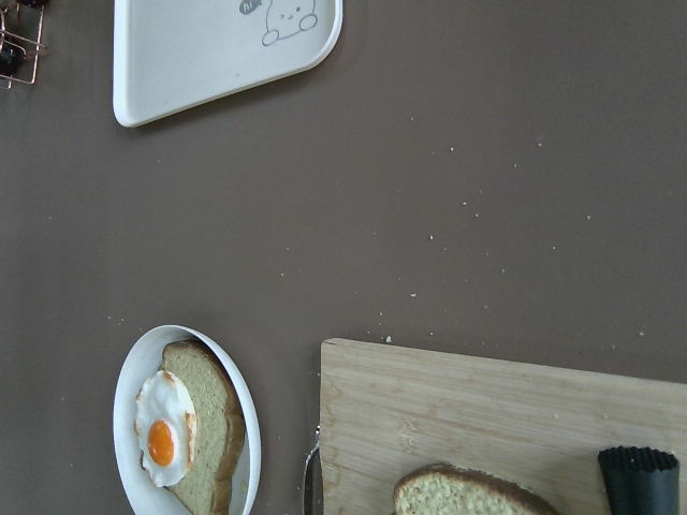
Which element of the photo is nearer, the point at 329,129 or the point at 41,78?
the point at 329,129

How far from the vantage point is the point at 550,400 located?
0.856 ft

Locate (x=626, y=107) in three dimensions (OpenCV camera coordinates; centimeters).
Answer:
(14.7, -7.7, 25.9)

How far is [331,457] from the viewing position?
345mm

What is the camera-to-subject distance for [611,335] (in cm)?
26.0

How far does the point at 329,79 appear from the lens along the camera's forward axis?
0.378 metres

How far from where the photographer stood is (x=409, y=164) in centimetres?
33.4

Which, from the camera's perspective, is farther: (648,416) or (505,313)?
(505,313)

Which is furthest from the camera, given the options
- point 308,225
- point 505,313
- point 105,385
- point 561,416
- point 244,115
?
point 105,385

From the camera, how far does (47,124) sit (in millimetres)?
664

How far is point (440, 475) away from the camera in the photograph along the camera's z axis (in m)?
0.277

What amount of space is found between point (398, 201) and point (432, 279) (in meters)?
0.059

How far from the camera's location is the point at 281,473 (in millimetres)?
395

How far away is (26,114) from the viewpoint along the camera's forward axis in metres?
0.708

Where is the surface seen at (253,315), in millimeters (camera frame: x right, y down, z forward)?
(-77, 51, 419)

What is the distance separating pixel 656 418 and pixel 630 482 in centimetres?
3.7

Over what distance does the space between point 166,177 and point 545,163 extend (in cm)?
36.6

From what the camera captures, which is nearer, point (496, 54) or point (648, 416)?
point (648, 416)

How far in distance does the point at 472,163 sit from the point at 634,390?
0.501 ft

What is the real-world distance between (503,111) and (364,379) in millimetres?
191

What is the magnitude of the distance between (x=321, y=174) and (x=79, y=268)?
0.382 metres

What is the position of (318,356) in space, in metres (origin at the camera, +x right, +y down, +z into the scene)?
(-0.020, 0.077, 0.377)

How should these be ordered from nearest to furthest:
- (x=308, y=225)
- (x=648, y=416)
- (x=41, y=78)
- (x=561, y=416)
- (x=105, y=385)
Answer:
1. (x=648, y=416)
2. (x=561, y=416)
3. (x=308, y=225)
4. (x=105, y=385)
5. (x=41, y=78)
